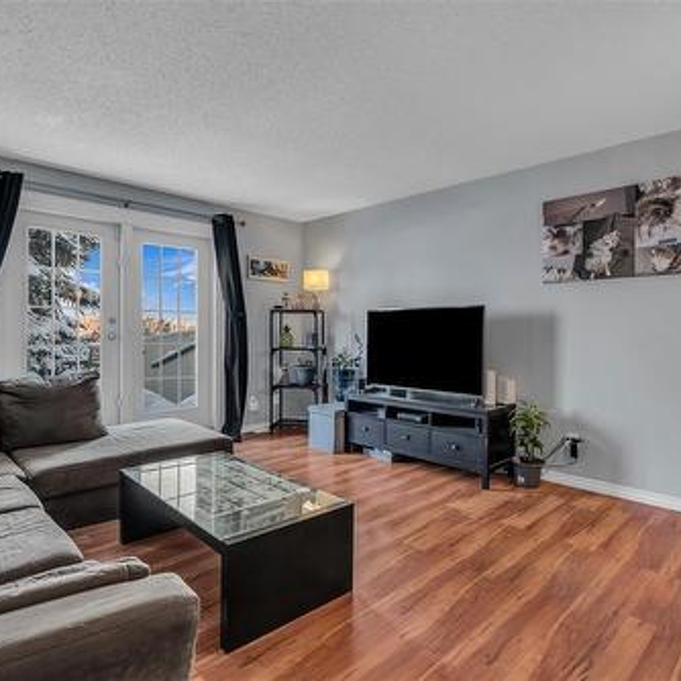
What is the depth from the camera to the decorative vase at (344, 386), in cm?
471.5
